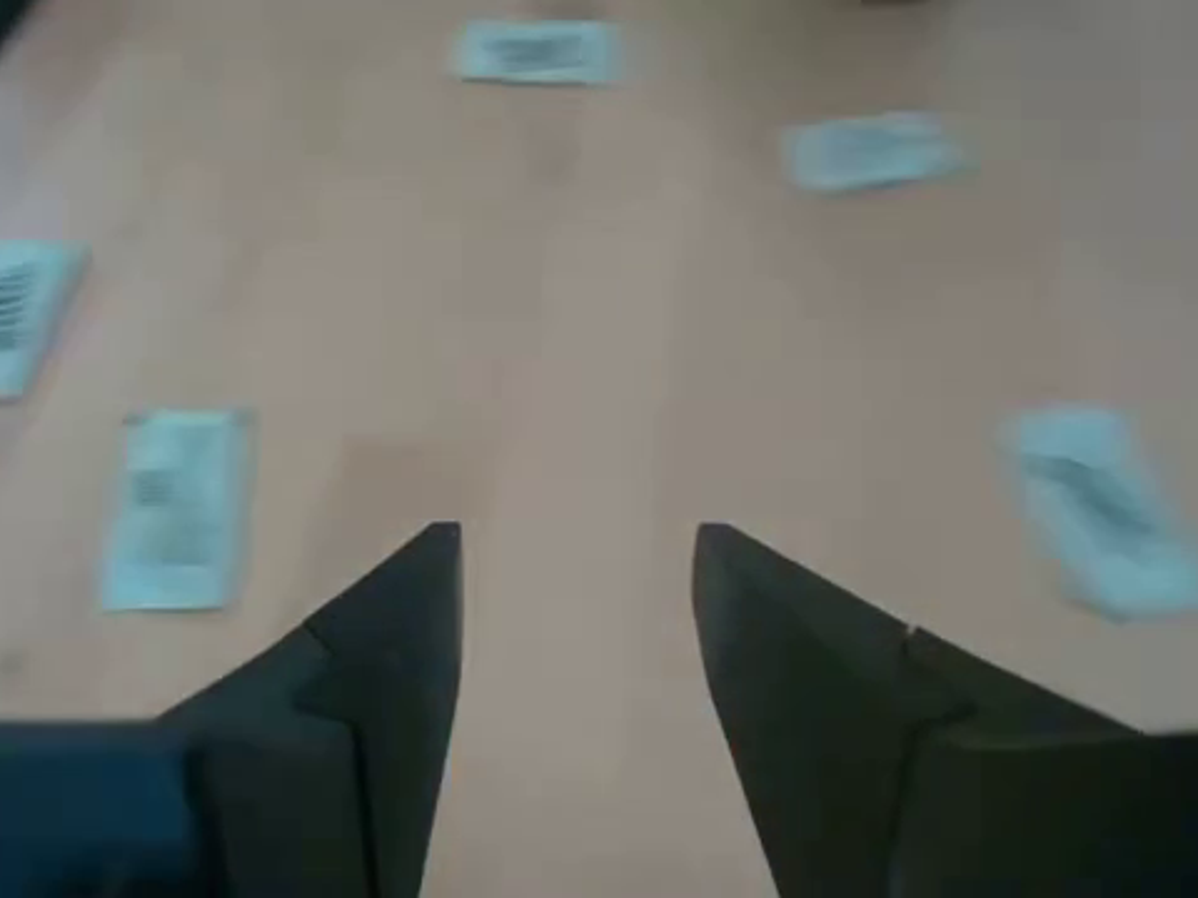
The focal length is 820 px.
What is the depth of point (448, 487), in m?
0.230
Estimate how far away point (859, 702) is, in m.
0.067
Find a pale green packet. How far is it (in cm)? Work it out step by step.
Position in the image: (178, 545)
Endpoints: (118, 506), (242, 516)
Size in the image = √((242 - 118)² + (516 - 506)²) = 124 px
Real size ≈ 3.5 cm
Depth = focal length × real size / size in the image = 820 × 3.5 / 124 = 23.1 cm
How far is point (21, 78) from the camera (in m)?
0.308
